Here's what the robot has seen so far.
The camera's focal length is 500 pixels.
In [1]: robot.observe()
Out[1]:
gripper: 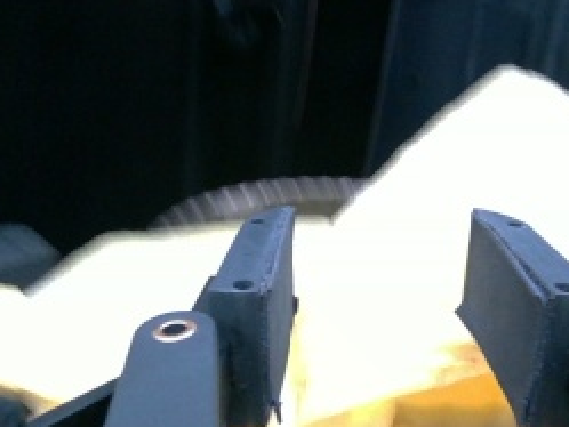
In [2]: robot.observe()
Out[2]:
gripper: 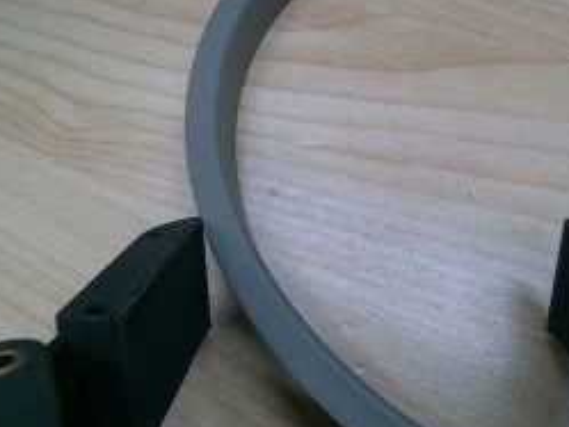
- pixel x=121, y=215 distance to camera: 0.4 ft
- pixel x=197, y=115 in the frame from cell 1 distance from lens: 4.9 ft
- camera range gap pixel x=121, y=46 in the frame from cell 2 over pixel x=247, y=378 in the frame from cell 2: 0.2 ft
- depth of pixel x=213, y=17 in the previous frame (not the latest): 4.6 ft
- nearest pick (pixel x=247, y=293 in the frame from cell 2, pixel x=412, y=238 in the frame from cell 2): Pixel x=247, y=293 in the frame from cell 2
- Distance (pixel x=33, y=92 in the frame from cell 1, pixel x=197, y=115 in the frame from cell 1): 1.5 ft
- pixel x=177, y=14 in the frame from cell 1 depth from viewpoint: 4.4 ft
